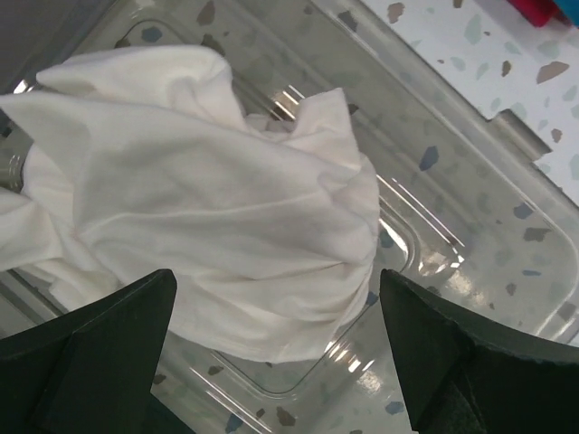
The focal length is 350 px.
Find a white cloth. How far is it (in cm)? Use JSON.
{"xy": [151, 175], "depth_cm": 17.6}
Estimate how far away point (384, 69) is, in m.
0.276
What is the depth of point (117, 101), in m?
0.167
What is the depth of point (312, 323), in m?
0.254
